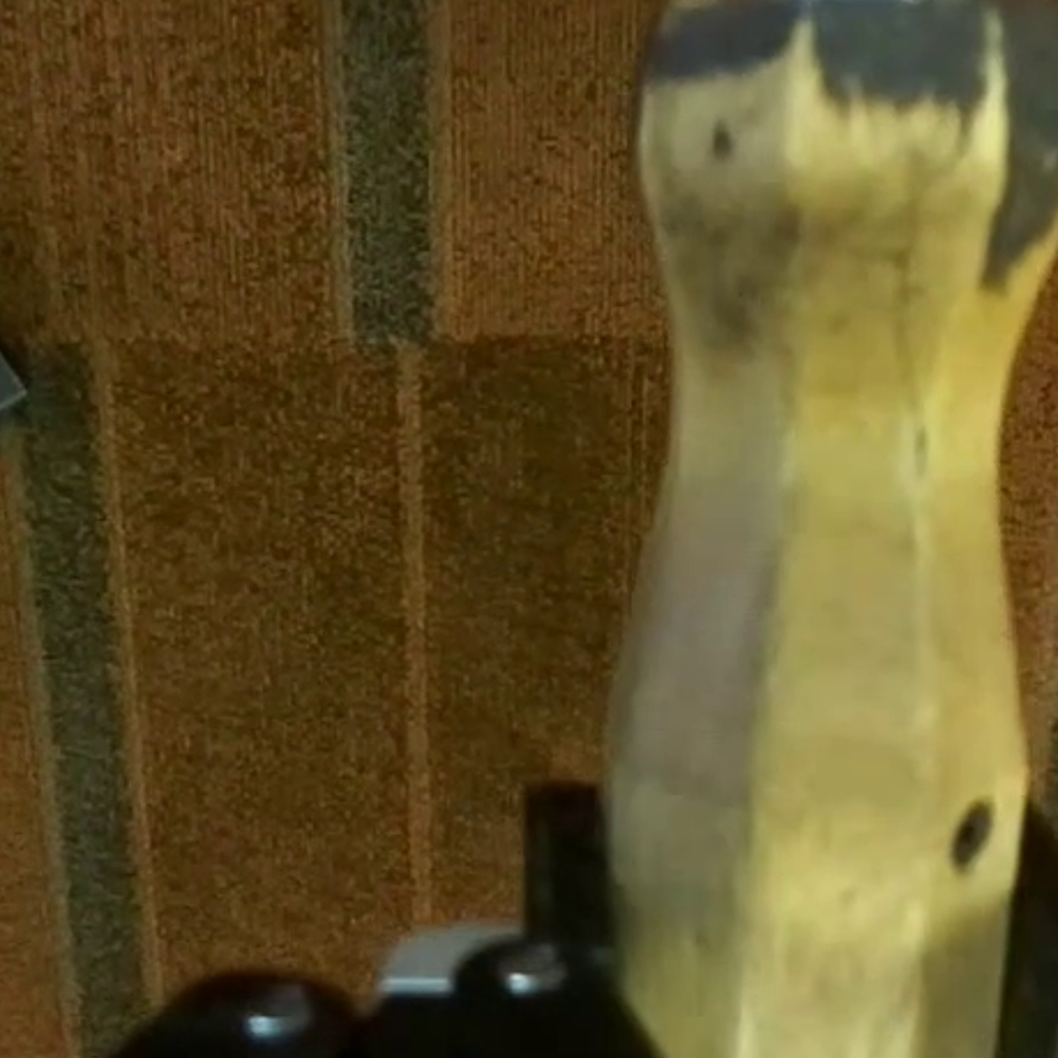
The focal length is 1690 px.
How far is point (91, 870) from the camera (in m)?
1.08
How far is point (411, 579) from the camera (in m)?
1.02
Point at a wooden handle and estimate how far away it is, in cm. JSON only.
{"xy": [863, 118], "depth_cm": 11.3}
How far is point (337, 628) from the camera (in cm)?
103.1
